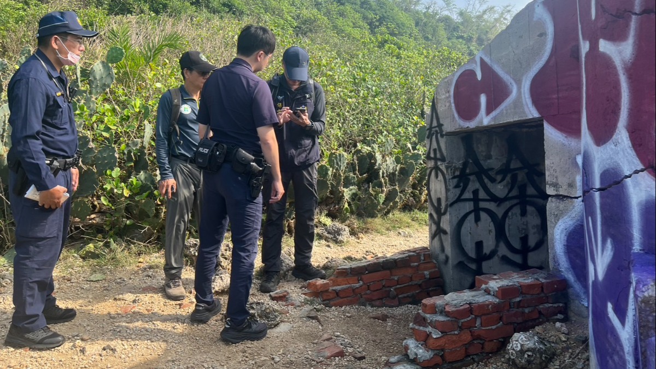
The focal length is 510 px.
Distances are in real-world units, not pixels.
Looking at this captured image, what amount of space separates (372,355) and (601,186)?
1723 mm

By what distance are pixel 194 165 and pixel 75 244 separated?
1.73m

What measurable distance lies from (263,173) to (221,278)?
1.27 metres

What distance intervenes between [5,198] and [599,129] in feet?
14.9

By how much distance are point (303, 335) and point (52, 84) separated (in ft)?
7.01

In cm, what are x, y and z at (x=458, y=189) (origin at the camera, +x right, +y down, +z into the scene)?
(104, 4, 405)

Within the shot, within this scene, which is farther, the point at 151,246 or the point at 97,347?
the point at 151,246

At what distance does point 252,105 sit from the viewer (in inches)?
117

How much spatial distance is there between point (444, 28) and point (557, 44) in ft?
83.7

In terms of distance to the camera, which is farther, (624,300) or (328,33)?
(328,33)

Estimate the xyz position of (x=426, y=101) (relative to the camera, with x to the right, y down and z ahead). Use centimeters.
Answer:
(178, -150, 911)

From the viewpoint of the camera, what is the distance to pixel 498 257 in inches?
160

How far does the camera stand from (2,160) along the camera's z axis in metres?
4.22

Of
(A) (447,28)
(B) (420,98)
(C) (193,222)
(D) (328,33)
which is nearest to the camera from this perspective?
(C) (193,222)

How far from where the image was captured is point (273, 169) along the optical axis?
303 cm

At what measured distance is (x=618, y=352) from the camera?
2.03 meters

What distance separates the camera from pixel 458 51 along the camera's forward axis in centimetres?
2139

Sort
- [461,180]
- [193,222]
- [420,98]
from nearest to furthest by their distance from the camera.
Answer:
[461,180], [193,222], [420,98]

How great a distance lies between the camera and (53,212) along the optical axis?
9.48 ft

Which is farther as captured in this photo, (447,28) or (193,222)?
(447,28)

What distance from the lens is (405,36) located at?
850 inches

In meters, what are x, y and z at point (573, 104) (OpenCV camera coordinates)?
(1.41, -0.46, 2.91)

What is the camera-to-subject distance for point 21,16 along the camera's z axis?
945 centimetres
